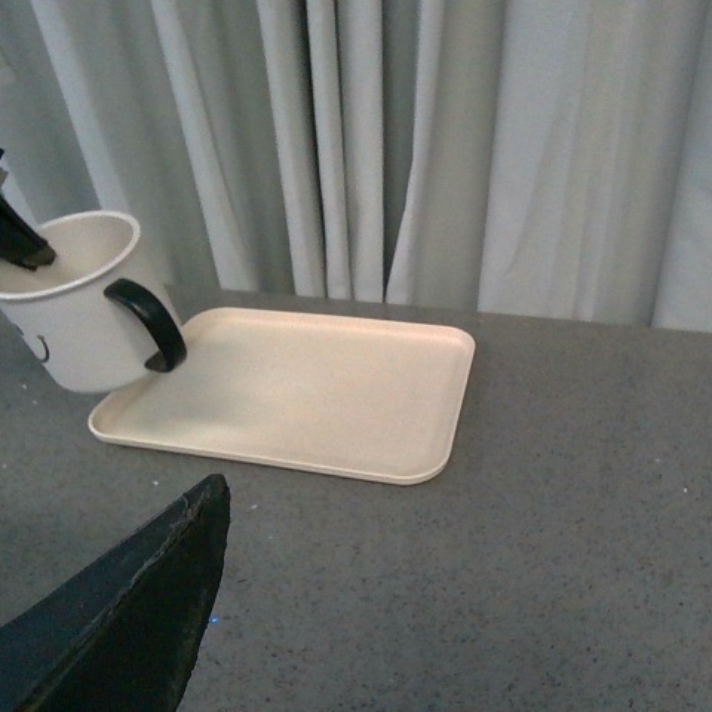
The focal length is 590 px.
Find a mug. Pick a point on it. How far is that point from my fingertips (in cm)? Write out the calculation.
Where the fingertips would meet: pixel (472, 495), depth ≈ 10.0 cm
Mug: pixel (94, 315), depth ≈ 38.3 cm
Ahead = object depth - fingertip depth = 38.3 - 10.0 = 28.3 cm
Right of the fingertips ≈ -22.5 cm
Down from the fingertips ≈ -5.4 cm
Total distance = sqrt(ahead^2 + right^2 + down^2) = sqrt(28.3^2 + (-22.5)^2 + (-5.4)^2) = 36.6 cm
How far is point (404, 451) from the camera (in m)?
0.473
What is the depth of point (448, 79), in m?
0.555
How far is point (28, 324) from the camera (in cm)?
38.0
